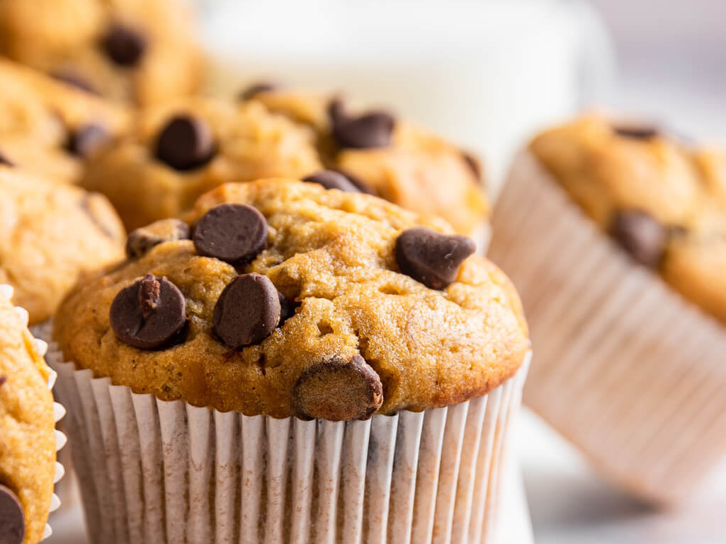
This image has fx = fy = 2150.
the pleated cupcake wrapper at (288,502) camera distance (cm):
31.1
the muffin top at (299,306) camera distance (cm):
30.4
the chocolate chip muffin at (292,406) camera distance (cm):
29.8
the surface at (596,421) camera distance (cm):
40.8
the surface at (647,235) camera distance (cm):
37.8
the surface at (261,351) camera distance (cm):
30.0
